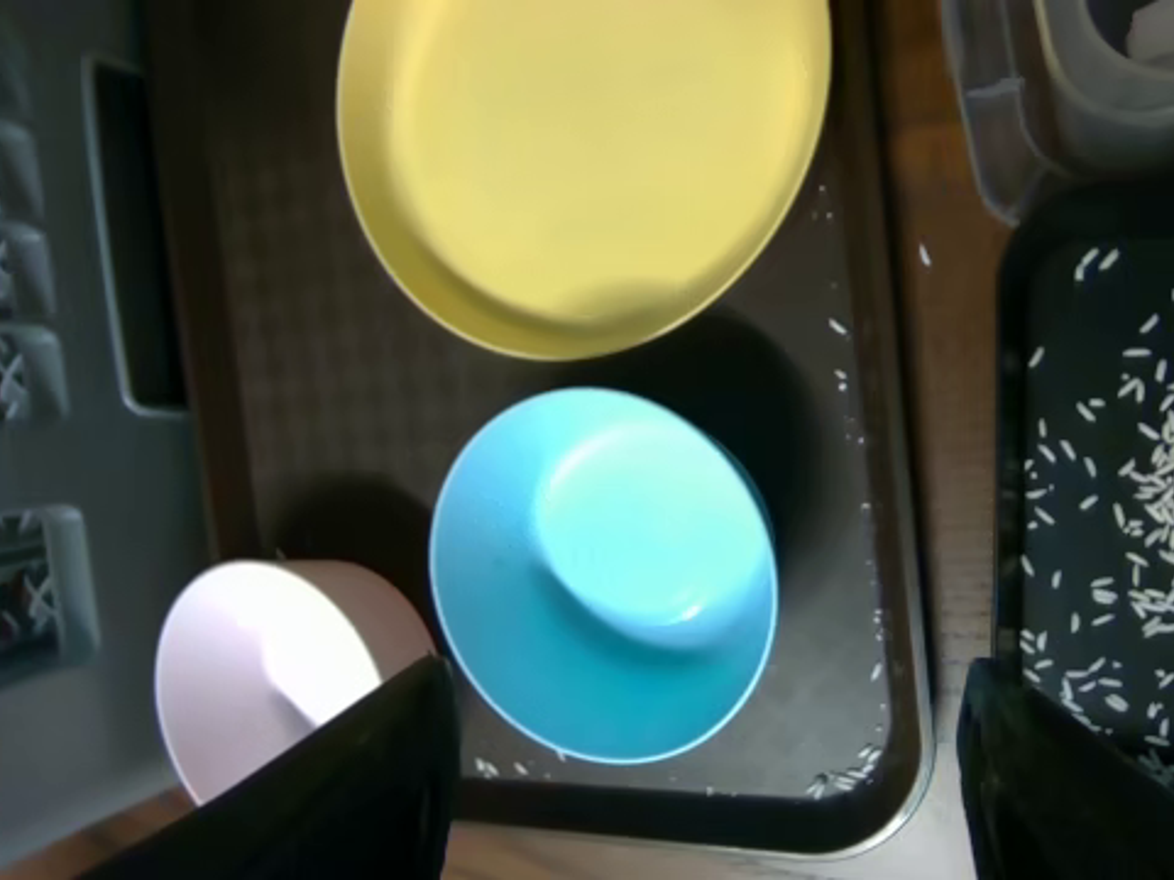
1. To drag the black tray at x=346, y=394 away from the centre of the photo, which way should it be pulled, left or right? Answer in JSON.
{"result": "left"}
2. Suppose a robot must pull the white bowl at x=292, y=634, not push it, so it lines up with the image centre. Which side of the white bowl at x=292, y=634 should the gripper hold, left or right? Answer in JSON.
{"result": "right"}
